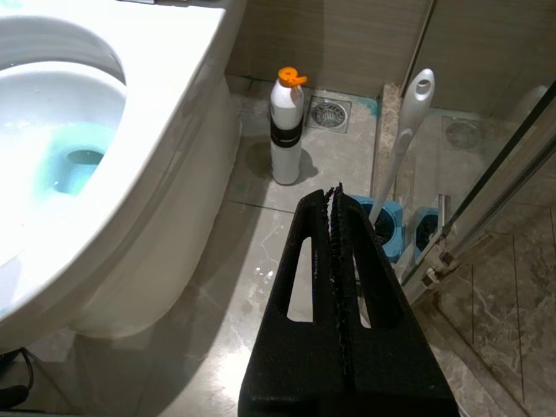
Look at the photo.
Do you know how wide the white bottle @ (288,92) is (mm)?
roughly 57 millimetres
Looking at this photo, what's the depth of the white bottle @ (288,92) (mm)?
roughly 659 millimetres
